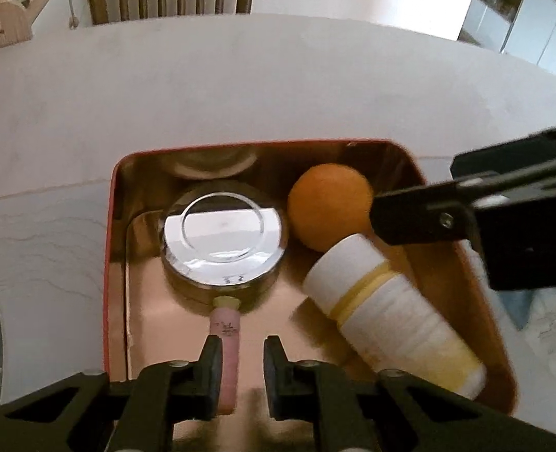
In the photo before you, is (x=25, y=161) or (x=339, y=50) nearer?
(x=25, y=161)

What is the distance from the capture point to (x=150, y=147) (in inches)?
11.85

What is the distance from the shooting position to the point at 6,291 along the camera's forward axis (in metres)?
0.206

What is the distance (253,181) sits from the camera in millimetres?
248

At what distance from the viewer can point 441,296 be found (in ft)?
0.701

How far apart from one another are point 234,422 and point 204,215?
11.9 cm

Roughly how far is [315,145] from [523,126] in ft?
1.225

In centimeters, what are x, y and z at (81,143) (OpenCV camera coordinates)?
(-16.6, -7.3, 29.6)

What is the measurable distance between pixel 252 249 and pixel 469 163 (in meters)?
0.125

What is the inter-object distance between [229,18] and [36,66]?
260mm

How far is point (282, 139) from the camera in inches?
12.87

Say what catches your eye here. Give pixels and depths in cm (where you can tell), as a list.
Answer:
- small pink tube [227,348]
- round glass-lidded jar [225,238]
- white bottle [392,311]: 18.0 cm
- orange ball [326,205]: 21.2 cm
- pale oval table [246,78]: 37.9 cm
- red tin [110,238]: 17.1 cm

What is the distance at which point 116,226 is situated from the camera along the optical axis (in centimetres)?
19.0

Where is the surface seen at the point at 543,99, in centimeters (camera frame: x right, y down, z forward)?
(44.5, -21.5, 50.8)

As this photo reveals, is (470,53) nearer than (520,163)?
No

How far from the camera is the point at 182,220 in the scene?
223 millimetres

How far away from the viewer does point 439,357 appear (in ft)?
0.545

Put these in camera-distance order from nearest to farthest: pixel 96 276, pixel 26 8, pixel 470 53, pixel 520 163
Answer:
pixel 520 163, pixel 96 276, pixel 26 8, pixel 470 53
